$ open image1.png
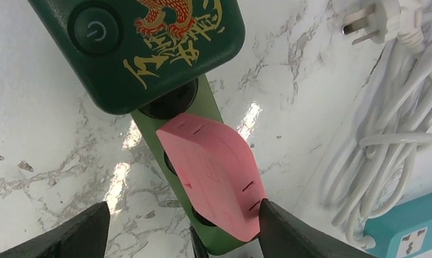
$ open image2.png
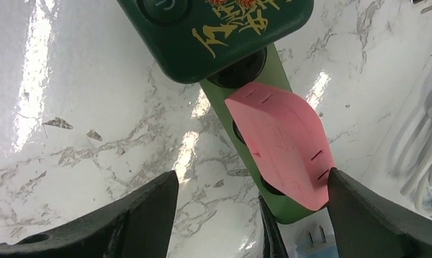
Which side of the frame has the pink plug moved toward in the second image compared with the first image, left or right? right
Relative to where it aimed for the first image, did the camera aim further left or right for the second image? left
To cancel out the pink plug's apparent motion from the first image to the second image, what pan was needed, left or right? right
